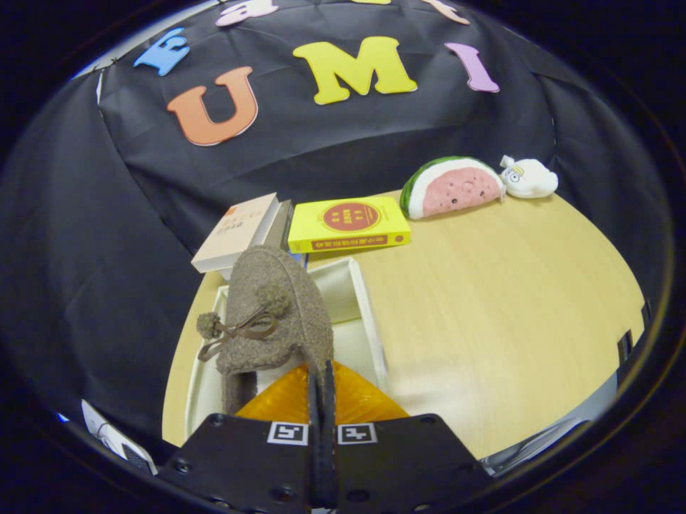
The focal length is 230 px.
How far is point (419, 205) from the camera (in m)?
0.51
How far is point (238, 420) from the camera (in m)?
0.06
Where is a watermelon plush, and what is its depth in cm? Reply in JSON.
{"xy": [453, 184], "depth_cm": 47.4}
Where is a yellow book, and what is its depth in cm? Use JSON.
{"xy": [344, 223], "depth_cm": 50.9}
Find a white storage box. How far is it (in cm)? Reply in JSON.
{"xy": [339, 275], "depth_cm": 25.7}
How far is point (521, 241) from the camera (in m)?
0.40
